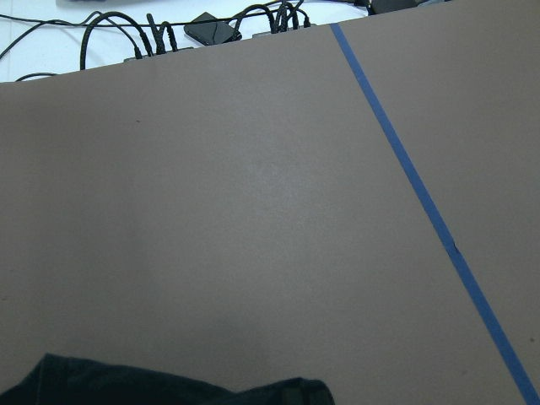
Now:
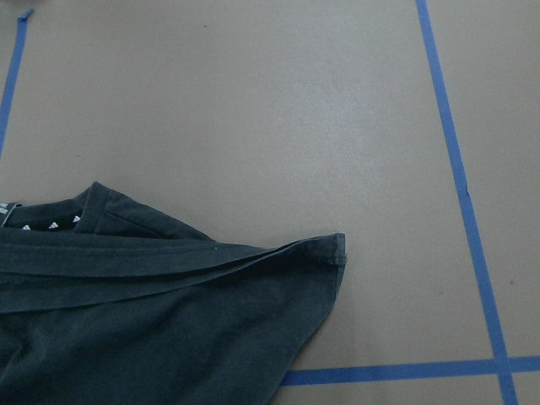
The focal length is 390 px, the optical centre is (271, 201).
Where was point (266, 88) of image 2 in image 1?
[218, 176]
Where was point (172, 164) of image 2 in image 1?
[125, 284]
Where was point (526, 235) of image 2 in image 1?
[528, 283]
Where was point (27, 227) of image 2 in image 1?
out of view
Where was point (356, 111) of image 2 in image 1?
[320, 184]
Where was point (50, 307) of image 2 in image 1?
out of view
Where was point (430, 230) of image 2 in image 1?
[432, 300]
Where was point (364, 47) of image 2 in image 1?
[311, 117]
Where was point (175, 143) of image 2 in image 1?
[126, 257]
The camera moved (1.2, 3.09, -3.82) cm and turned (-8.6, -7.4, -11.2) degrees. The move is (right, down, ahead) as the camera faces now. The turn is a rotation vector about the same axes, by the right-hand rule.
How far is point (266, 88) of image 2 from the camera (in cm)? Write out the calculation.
Same point in image 1: (218, 176)
Lens distortion: small
With the camera's turn undone = (218, 176) rotated by (8.6, 7.4, 11.2) degrees = (280, 112)
Parallax in y = 112 - 88 = 24 px
Pixels from centre = 112 - 201 = -89 px
Depth = (focal length × move down - pixels from centre × move ahead) / parallax = (390 × 3.09 - (-89) × (-3.82)) / 24 = (1205.1 - 339.98) / 24 = 865.12 / 24 = 36.0 cm
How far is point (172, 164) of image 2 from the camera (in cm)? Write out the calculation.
Same point in image 1: (125, 284)
Lens distortion: small
With the camera's turn undone = (125, 284) rotated by (8.6, 7.4, 11.2) degrees = (175, 199)
Parallax in y = 199 - 164 = 35 px
Pixels from centre = 199 - 201 = -2 px
Depth = (focal length × move down - pixels from centre × move ahead) / parallax = (390 × 3.09 - (-2) × (-3.82)) / 35 = (1205.1 - 7.64) / 35 = 1197.46 / 35 = 34.2 cm
